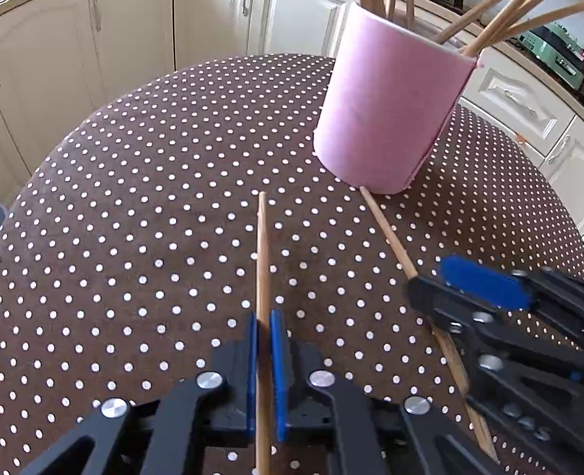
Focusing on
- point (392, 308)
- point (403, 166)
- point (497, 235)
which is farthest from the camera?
point (497, 235)

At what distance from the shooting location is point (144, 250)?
14.5 cm

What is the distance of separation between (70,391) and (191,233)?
0.338ft

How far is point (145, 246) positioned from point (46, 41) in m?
1.03

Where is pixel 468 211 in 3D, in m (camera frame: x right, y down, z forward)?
(0.141, -0.021, 0.215)

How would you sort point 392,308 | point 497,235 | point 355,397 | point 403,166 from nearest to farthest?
point 355,397 → point 392,308 → point 403,166 → point 497,235

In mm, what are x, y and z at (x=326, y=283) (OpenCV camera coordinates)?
(18, 23, 156)

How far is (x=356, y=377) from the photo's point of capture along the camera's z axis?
0.428ft

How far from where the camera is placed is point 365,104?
0.16 meters

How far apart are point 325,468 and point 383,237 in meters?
0.13

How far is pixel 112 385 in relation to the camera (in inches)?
4.13

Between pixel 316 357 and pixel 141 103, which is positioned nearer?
pixel 316 357

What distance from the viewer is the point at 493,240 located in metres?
0.20

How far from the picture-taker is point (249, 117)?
226 mm

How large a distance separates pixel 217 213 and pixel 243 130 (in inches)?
3.18

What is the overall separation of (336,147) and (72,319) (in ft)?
0.60

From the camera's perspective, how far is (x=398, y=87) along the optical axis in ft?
0.46

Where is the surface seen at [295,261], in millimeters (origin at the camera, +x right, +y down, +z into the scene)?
(2, 13, 160)

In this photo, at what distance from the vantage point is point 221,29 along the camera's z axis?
1040 millimetres

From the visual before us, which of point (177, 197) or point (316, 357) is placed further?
point (177, 197)

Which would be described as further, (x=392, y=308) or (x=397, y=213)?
(x=397, y=213)

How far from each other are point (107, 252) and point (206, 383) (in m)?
0.10

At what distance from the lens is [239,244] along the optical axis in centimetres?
15.9
